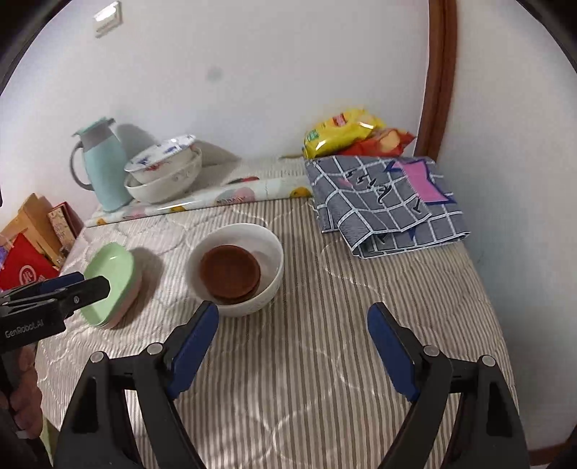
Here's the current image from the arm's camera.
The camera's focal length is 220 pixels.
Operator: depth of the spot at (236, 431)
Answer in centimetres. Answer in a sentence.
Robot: Along the camera's viewing axis, the spot at (236, 431) is 17.2 centimetres out.
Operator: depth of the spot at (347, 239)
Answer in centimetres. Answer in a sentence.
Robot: Along the camera's viewing axis, the spot at (347, 239) is 28.9 centimetres out.
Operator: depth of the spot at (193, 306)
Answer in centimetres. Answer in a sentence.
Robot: Along the camera's viewing axis, the spot at (193, 306) is 27.5 centimetres out.
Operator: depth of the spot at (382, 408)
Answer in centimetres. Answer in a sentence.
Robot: Along the camera's viewing axis, the spot at (382, 408) is 18.1 centimetres out.
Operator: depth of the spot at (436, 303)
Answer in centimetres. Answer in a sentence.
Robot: Along the camera's viewing axis, the spot at (436, 303) is 25.7 centimetres out.
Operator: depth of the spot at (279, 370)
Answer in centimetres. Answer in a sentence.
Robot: Along the camera's viewing axis, the spot at (279, 370) is 22.0 centimetres out.
